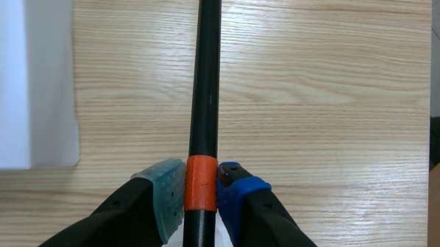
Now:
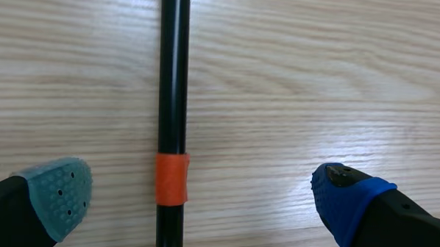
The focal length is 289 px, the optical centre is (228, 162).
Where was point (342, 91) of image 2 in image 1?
[286, 99]
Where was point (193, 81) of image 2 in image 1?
hidden
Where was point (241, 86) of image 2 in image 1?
[222, 98]
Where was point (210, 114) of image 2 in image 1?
hidden
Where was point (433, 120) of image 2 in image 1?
[355, 117]
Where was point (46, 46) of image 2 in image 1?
[122, 81]
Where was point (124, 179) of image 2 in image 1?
[157, 148]
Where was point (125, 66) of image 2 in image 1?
[159, 89]
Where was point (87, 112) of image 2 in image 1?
[140, 113]
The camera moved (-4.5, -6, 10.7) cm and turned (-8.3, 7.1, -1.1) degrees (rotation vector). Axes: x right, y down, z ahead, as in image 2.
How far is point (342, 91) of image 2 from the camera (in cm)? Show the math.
Match in image 1: (286, 99)
Lens distortion: small
Corrected for the turn = (286, 99) rotated by (8.3, -7.1, 1.1) degrees = (253, 56)
Parallax in x = 253 − 342 = -89 px
Pixels from centre = 253 − 228 = 25 px
Depth = (focal length × move right − pixels from centre × move ahead) ÷ parallax = (289 × (-4.5) − 25 × 10.7) ÷ (-89) = (-1300.5 − 267.5) ÷ (-89) = -1568 ÷ (-89) = 17.6 cm
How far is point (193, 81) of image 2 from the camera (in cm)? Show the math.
Match in image 1: hidden, so can't triangulate
Depth ≈ 14.5 cm
